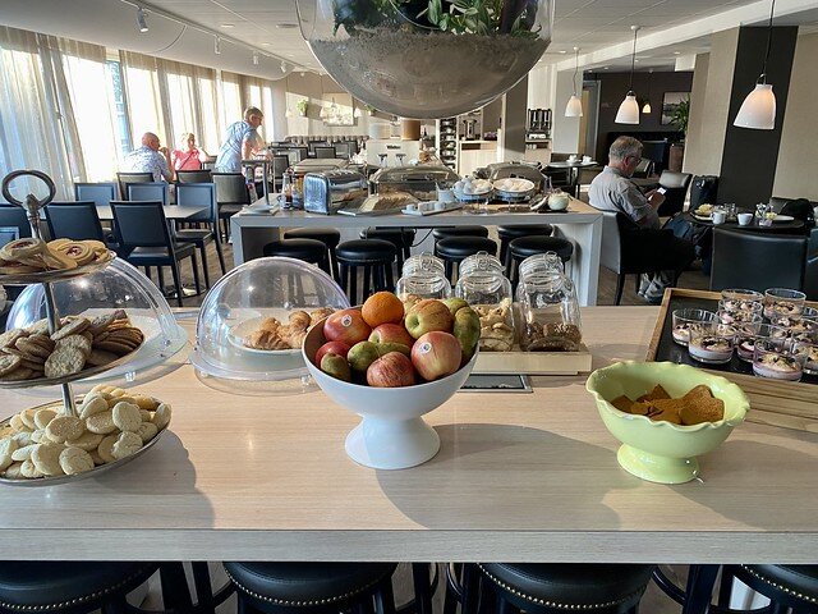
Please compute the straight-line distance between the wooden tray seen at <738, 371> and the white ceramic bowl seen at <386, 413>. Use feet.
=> 2.1 feet
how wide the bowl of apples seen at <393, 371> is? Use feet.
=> Around 0.8 feet, I'd say.
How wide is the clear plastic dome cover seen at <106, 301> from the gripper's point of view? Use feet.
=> That'd be about 1.1 feet.
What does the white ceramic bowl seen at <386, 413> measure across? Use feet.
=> About 0.8 feet across.
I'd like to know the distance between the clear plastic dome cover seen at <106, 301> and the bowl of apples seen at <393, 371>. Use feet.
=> That's roughly 2.6 feet.
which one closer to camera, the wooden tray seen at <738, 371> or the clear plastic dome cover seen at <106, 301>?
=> The nearer one is the wooden tray.
